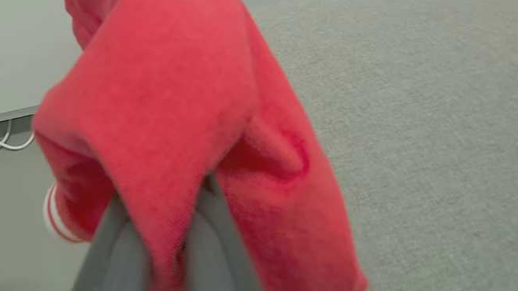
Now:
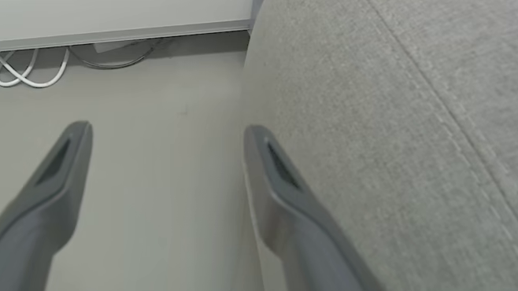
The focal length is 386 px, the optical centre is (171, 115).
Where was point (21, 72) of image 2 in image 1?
[0, 139]
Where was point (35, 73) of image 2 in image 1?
[11, 138]
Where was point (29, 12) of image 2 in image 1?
[2, 92]
